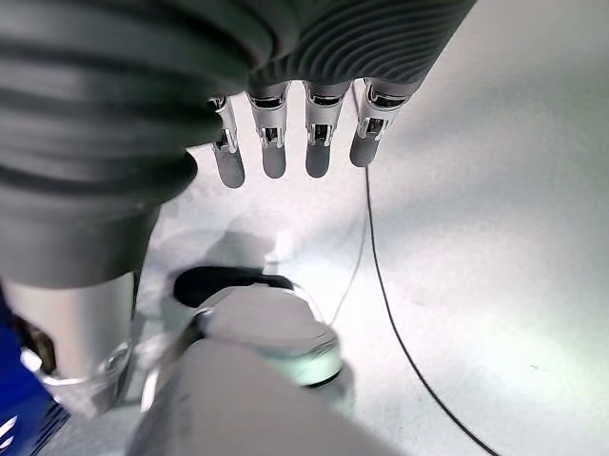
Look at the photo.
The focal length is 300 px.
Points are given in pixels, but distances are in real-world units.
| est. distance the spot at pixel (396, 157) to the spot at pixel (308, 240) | 25 cm. |
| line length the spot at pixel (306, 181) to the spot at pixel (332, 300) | 23 cm. |
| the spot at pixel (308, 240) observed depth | 57 cm. |
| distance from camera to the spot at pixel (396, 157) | 61 cm. |
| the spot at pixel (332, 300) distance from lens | 57 cm. |
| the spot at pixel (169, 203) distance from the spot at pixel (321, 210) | 28 cm. |
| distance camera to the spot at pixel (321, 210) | 58 cm. |
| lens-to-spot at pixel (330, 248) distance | 58 cm. |
